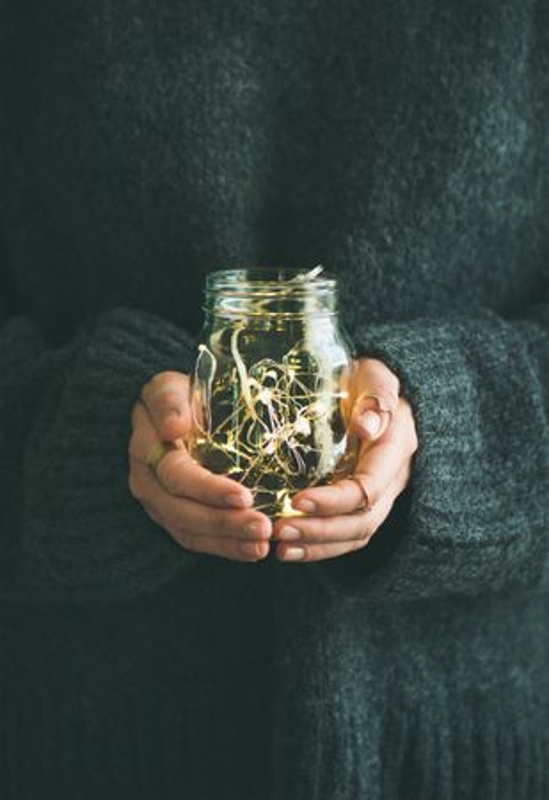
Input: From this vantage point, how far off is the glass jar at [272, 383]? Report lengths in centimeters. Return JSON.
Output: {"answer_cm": 92}
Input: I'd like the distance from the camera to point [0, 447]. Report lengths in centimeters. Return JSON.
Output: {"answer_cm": 112}
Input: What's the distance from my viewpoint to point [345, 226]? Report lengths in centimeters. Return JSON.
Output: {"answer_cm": 109}
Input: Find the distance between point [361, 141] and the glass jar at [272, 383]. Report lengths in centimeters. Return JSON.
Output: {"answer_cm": 23}
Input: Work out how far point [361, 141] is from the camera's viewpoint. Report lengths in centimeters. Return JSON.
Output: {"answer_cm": 109}
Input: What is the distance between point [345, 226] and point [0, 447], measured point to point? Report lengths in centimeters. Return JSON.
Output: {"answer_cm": 25}
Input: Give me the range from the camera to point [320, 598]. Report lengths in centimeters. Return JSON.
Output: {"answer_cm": 107}
